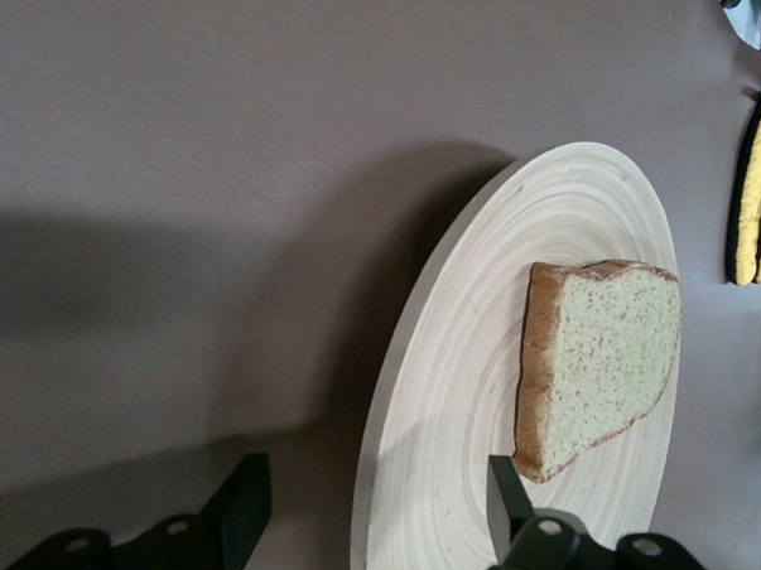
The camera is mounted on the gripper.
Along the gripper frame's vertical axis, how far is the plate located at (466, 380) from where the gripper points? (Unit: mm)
Up 24 millimetres.
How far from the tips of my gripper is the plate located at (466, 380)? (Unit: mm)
76 millimetres.
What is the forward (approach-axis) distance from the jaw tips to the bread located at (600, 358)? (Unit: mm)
118 millimetres.
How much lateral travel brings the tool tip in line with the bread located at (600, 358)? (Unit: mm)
Right 120 millimetres.
